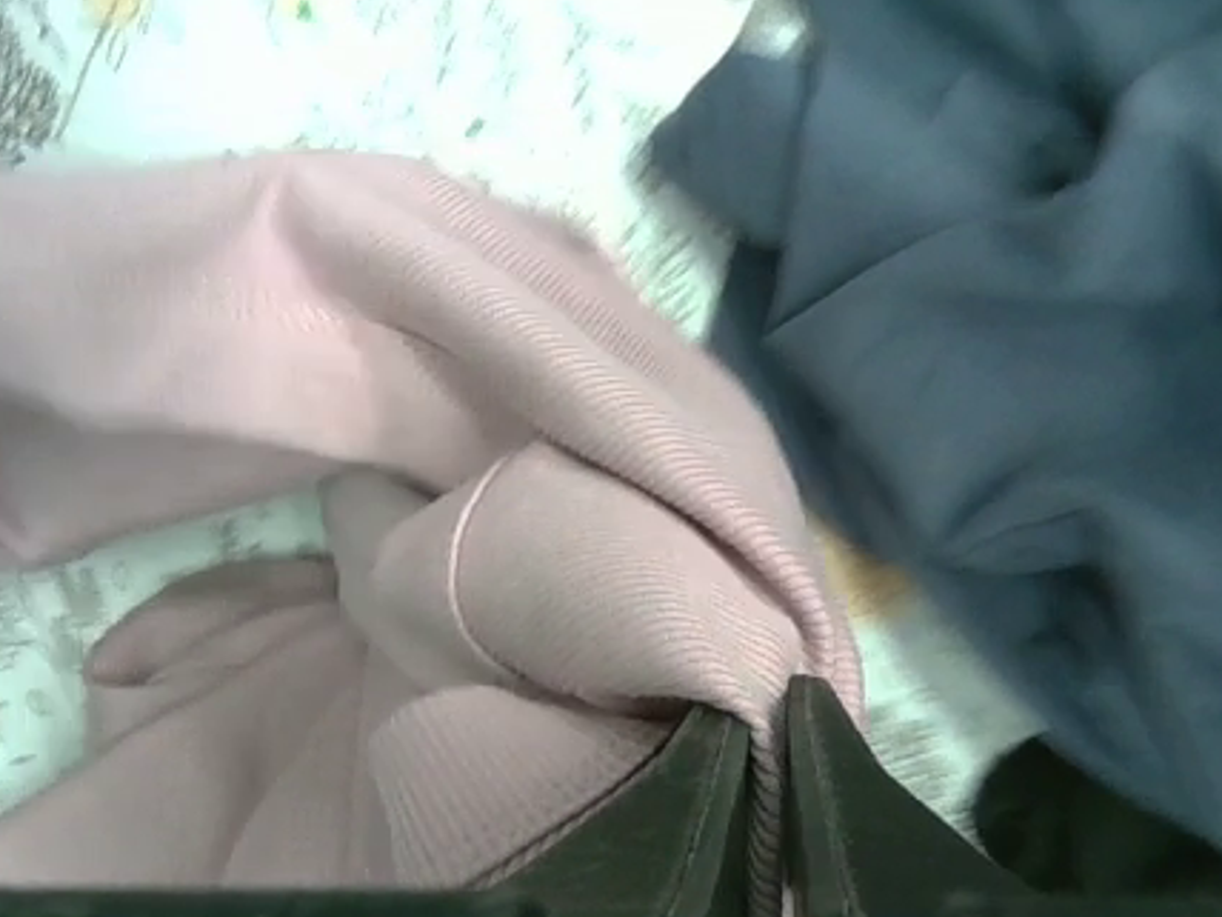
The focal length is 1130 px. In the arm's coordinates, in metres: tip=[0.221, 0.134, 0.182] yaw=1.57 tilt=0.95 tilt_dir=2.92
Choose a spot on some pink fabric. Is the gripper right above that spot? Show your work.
Pink fabric: at (109, 355)
Where the gripper would land: (770, 705)
Gap right in the picture: about -0.095 m
Gap up in the picture: about 0.053 m
Picture right, in the arm's axes = (cos(yaw), sin(yaw)) = (cos(1.57), sin(1.57)) = (0.001, 1.000)
Picture up, in the arm's axes = (-sin(yaw), cos(yaw)) = (-1.000, 0.001)
Move = gap right * picture right + gap up * picture up = -0.095 * (0.001, 1.000) + 0.053 * (-1.000, 0.001) = (-0.053, -0.095) m
Target = tip + move = (0.221, 0.134) + (-0.053, -0.095) = (0.168, 0.039) m
Distance to move = sqrt((-0.053)^2 + (-0.095)^2) = 0.109 m
Lined up (within 0.02 m)? 0.109 >= 0.02, so no
